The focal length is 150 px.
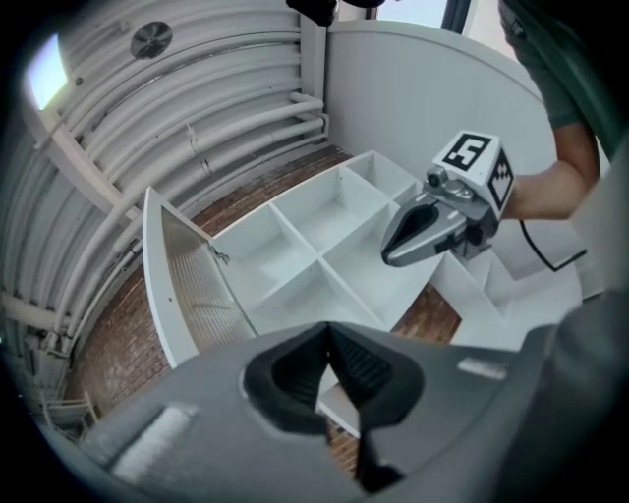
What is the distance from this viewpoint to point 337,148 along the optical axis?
146.7cm

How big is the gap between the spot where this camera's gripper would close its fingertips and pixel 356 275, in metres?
0.672

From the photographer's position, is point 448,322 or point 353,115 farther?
point 353,115

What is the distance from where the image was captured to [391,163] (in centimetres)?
80.3

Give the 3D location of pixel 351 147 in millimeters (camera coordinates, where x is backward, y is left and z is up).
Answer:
(-1316, -335, 1035)

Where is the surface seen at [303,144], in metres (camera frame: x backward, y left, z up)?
(-1.249, 0.144, 1.007)

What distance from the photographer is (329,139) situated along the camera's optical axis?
57.61 inches

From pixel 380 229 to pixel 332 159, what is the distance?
0.999 meters

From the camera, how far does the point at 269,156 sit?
112.9cm

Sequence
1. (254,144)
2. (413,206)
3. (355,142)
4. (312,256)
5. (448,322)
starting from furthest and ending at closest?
1. (355,142)
2. (254,144)
3. (448,322)
4. (312,256)
5. (413,206)

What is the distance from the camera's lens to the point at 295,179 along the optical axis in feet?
3.909

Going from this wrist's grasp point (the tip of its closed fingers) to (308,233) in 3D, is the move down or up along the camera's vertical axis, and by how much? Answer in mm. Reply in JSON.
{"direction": "up", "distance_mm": 145}

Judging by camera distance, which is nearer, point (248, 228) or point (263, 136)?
point (248, 228)

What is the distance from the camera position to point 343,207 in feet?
3.006

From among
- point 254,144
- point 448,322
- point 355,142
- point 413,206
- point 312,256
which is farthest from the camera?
point 355,142

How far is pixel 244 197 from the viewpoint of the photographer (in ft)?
3.493

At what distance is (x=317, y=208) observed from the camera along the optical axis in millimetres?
879

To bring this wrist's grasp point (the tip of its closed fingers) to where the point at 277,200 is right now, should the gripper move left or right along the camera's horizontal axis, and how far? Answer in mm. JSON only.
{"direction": "left", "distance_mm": 188}

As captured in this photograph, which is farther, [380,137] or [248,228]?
[380,137]

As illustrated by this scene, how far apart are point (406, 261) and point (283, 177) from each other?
4.252 feet

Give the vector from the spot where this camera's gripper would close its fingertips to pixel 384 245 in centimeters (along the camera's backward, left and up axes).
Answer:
(-7.0, -7.7, 5.9)

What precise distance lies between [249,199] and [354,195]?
0.783m

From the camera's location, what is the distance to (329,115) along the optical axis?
1226 millimetres

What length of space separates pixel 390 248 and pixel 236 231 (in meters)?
0.555

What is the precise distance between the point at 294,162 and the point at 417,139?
1.075 meters

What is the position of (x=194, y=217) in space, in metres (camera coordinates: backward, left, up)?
(-0.959, 0.979, 0.254)

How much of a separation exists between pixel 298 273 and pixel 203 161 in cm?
105.6
